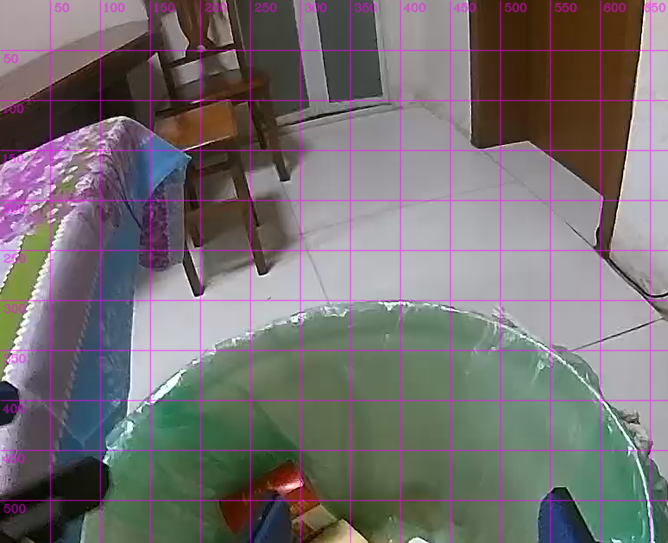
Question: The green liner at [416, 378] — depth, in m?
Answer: 0.28

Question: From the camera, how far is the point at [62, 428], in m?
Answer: 0.29

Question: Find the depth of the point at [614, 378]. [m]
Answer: 1.06

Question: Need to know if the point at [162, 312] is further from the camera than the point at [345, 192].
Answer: No

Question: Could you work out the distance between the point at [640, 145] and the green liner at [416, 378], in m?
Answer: 1.16

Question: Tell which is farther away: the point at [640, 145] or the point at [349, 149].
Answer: point at [349, 149]

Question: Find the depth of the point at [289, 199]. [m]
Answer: 1.95

